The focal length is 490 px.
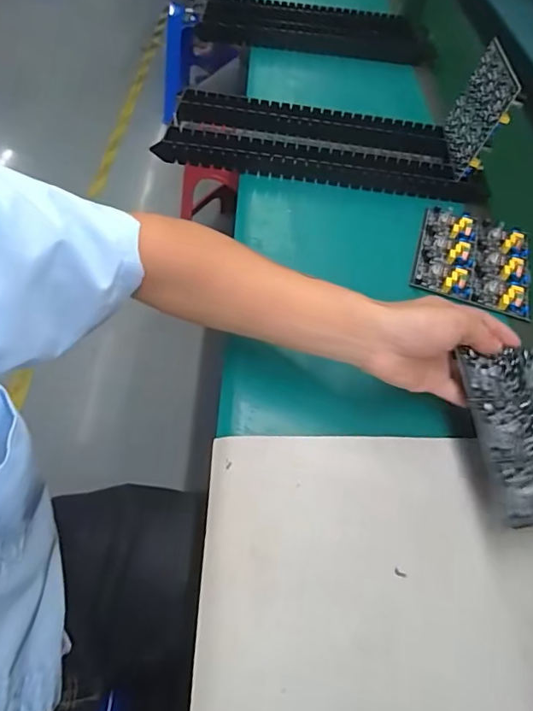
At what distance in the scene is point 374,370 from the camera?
38.7cm

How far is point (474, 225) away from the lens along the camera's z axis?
1.846 ft

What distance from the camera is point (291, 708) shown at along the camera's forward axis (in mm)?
335

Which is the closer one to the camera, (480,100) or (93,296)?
(93,296)

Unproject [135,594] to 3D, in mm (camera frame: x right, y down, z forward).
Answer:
(-126, 230, 537)

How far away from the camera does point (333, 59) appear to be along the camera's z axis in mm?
802

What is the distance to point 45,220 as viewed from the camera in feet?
1.057

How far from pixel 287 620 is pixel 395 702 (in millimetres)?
81

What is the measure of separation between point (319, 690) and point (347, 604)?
0.165 feet

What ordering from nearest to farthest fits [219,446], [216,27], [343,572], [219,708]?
[219,708] < [343,572] < [219,446] < [216,27]

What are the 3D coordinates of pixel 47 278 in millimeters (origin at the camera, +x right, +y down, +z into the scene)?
(-146, -55, 338)

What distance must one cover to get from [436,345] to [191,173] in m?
0.970

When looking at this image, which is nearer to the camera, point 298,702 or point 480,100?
point 298,702

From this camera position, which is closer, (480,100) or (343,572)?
(343,572)

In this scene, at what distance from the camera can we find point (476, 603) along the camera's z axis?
36.9cm

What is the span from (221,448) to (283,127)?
460 millimetres

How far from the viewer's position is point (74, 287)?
1.204ft

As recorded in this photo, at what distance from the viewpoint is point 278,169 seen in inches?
23.64

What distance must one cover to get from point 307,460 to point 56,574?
9.38 inches

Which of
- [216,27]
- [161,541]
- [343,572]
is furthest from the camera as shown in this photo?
[216,27]

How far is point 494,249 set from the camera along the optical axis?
1.793 feet

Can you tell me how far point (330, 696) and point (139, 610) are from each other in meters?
0.256

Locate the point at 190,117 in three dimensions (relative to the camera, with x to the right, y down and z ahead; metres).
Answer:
(-0.107, -0.340, 0.661)
